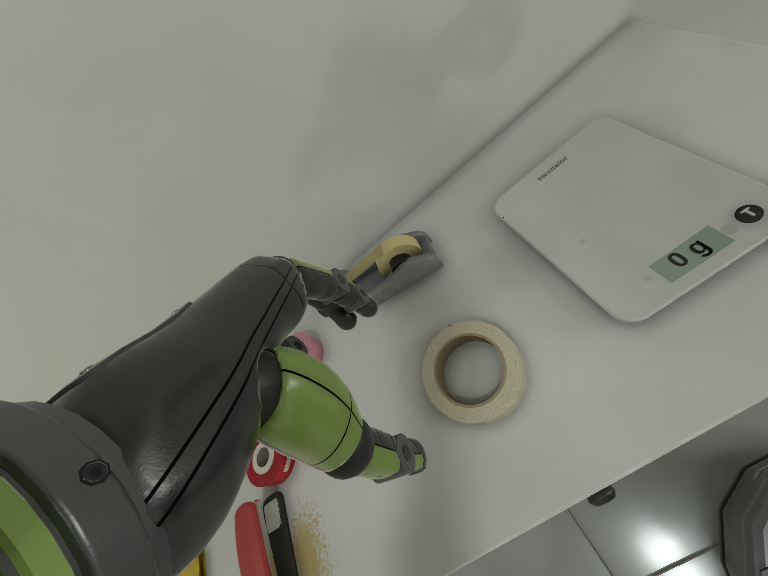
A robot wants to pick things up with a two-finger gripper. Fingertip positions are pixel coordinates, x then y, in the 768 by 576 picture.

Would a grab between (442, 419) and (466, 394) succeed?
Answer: Yes

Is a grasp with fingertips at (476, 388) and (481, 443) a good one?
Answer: Yes

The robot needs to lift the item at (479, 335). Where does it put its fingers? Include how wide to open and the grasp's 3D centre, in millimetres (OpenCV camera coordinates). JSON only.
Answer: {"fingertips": [[445, 424], [463, 391]], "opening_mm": 42, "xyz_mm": [81, 137, 367]}

